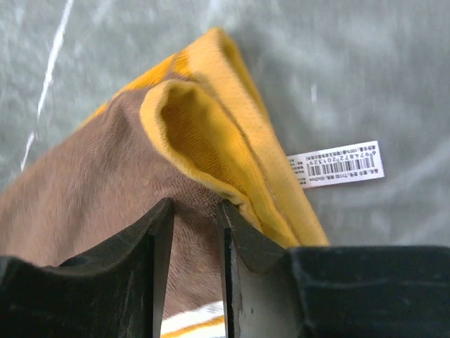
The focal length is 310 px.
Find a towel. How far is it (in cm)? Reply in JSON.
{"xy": [178, 142], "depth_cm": 14.1}
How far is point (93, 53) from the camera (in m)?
0.174
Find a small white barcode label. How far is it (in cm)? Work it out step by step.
Location: (349, 163)
Edges: (332, 148), (339, 183)
Apparent size = sqrt((339 - 332)^2 + (183 - 148)^2) = 36 px
Real size ≈ 1.6 cm
Distance = focal length * real size / apparent size = 310 * 1.6 / 36 = 13.8 cm
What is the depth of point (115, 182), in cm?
16.7
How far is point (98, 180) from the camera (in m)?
0.170
